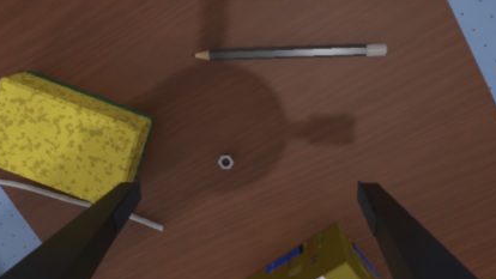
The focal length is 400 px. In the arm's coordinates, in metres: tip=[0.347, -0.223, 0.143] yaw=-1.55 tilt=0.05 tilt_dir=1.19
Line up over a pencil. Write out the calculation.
Pencil: pixel (294, 52)
Going straight down, the gripper lands at: (261, 126)
Offset right in the picture ≈ 0.022 m
Offset up in the picture ≈ 0.052 m
Picture right, in the arm's axes = (cos(yaw), sin(yaw)) = (cos(-1.55), sin(-1.55)) = (0.021, -1.000)
Picture up, in the arm's axes = (-sin(yaw), cos(yaw)) = (1.000, 0.021)
Move = offset right * picture right + offset up * picture up = 0.022 * (0.021, -1.000) + 0.052 * (1.000, 0.021) = (0.052, -0.021) m
New position = tip + move = (0.347, -0.223) + (0.052, -0.021) = (0.399, -0.244) m
Distance to move = sqrt(0.052^2 + (-0.021)^2) = 0.056 m
Already lined up (within 0.02 m)? 0.056 >= 0.02, so no
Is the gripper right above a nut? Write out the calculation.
Nut: pixel (223, 164)
Going straight down, the gripper lands at: (261, 126)
Offset right in the picture ≈ -0.028 m
Offset up in the picture ≈ -0.027 m
Picture right, in the arm's axes = (cos(yaw), sin(yaw)) = (cos(-1.55), sin(-1.55)) = (0.021, -1.000)
Picture up, in the arm's axes = (-sin(yaw), cos(yaw)) = (1.000, 0.021)
Move = offset right * picture right + offset up * picture up = -0.028 * (0.021, -1.000) + (-0.027) * (1.000, 0.021) = (-0.028, 0.027) m
New position = tip + move = (0.347, -0.223) + (-0.028, 0.027) = (0.319, -0.196) m
Distance to move = sqrt((-0.028)^2 + 0.027^2) = 0.039 m
Lined up (within 0.02 m)? 0.039 >= 0.02, so no
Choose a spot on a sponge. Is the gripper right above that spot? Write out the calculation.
Sponge: pixel (65, 135)
Going straight down, the gripper lands at: (261, 126)
Offset right in the picture ≈ -0.125 m
Offset up in the picture ≈ 0.003 m
Picture right, in the arm's axes = (cos(yaw), sin(yaw)) = (cos(-1.55), sin(-1.55)) = (0.021, -1.000)
Picture up, in the arm's axes = (-sin(yaw), cos(yaw)) = (1.000, 0.021)
Move = offset right * picture right + offset up * picture up = -0.125 * (0.021, -1.000) + 0.003 * (1.000, 0.021) = (0.000, 0.125) m
New position = tip + move = (0.347, -0.223) + (0.000, 0.125) = (0.347, -0.098) m
Distance to move = sqrt(0.000^2 + 0.125^2) = 0.125 m
Lined up (within 0.02 m)? 0.125 >= 0.02, so no
